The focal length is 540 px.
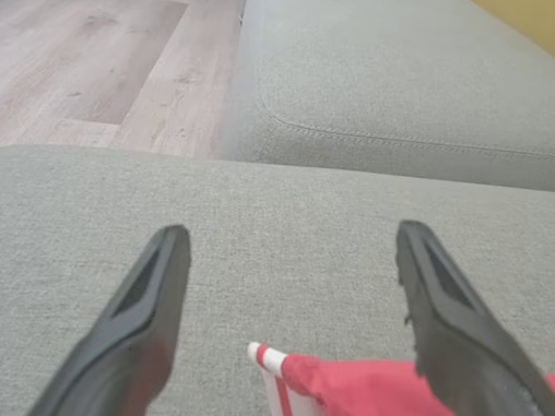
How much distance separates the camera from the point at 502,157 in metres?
0.598

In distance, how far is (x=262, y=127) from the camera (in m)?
0.608

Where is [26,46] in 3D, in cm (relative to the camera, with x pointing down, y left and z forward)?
(-48.9, 75.6, 160.6)

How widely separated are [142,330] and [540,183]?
61.7 centimetres

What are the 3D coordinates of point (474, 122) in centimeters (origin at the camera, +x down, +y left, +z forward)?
(-9.9, -22.9, 61.4)

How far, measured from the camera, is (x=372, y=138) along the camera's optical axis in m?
0.587

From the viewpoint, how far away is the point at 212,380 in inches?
9.36

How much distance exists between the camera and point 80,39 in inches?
67.70

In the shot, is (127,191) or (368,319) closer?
(368,319)

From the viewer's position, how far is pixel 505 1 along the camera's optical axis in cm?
125.4

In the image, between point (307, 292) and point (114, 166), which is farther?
point (114, 166)

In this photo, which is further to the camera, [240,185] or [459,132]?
[459,132]

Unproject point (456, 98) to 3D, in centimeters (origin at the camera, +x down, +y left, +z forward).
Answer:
(-13.4, -21.9, 64.7)

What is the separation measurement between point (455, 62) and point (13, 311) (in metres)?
0.644

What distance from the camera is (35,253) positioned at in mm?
302

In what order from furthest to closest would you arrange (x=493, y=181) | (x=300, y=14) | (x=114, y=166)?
1. (x=300, y=14)
2. (x=493, y=181)
3. (x=114, y=166)

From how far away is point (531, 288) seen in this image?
12.27 inches

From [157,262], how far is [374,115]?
0.538 m

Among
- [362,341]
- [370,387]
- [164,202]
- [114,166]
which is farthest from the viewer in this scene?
[114,166]

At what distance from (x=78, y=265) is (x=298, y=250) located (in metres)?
0.125

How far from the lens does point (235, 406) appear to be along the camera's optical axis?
228 millimetres

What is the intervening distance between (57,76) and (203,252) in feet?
4.291
